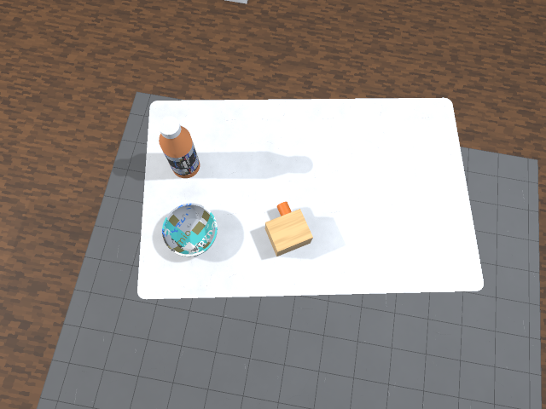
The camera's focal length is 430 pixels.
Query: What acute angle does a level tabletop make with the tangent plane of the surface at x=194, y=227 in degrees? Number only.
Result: 0
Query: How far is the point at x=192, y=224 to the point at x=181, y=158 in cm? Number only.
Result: 11.6
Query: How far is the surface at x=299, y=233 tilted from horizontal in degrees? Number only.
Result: 0
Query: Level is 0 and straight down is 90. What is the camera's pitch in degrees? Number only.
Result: 72
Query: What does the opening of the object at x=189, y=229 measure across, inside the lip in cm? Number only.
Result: 8.2
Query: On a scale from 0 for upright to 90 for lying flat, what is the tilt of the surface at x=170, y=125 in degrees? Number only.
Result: 90
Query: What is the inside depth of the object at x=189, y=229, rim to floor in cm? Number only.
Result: 2.9
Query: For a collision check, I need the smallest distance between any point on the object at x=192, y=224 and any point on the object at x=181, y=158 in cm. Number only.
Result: 5.7
